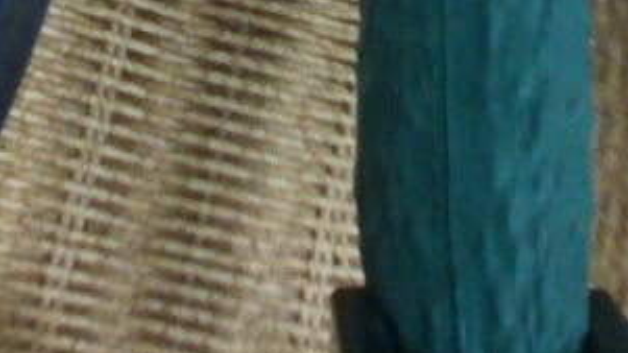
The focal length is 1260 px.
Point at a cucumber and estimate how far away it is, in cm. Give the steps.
Location: (474, 69)
Edge pixels: (359, 92), (590, 91)
Apparent span = √((590 - 359)² + (92 - 91)²) = 231 px
True span ≈ 3.0 cm
Distance = focal length · true span / apparent span = 1260 · 3.0 / 231 = 16.4 cm
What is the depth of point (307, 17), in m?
0.300
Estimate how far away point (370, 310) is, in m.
0.165
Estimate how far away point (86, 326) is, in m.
0.287
